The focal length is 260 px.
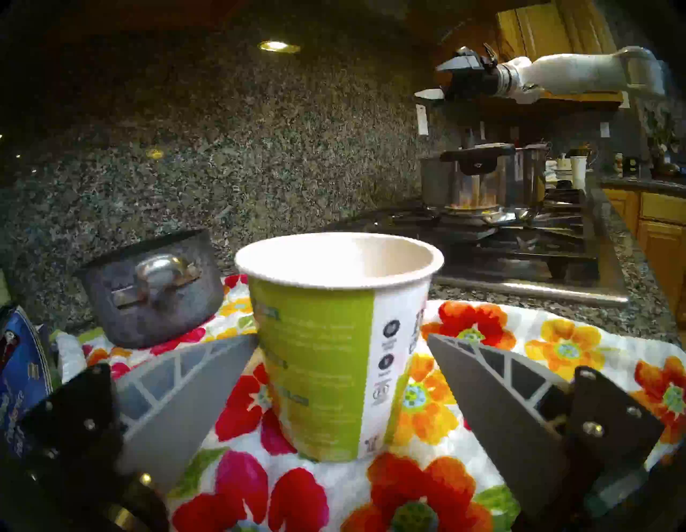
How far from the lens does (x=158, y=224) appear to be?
0.40m

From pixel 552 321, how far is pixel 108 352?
0.40m

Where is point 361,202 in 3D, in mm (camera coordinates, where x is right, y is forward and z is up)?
(56, 755, 190)

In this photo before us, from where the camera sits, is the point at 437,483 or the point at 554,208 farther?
the point at 554,208

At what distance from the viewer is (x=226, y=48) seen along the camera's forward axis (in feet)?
1.40

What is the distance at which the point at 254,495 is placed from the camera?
10.1cm

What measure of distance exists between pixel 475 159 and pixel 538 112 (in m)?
2.13

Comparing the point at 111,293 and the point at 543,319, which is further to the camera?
the point at 111,293

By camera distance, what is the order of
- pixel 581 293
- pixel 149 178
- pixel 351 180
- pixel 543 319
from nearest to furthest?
pixel 543 319 < pixel 581 293 < pixel 149 178 < pixel 351 180

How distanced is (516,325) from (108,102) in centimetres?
59.1

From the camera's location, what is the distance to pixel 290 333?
82 millimetres

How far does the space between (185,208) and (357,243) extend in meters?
0.41

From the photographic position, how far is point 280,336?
85 millimetres

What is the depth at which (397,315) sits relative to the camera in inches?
3.10

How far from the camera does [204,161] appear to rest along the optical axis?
44.3cm

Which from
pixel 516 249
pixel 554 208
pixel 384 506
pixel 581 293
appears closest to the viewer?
pixel 384 506

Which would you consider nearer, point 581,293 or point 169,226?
point 581,293

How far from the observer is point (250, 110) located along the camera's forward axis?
1.599 ft

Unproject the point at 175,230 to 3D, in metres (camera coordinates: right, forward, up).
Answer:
(-0.288, 0.424, 0.063)

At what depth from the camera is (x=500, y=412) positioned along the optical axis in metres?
0.07

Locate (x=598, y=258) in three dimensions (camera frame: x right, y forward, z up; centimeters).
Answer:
(24.0, 20.4, 0.8)

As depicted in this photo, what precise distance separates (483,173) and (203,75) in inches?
19.56

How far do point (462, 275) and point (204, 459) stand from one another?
282mm
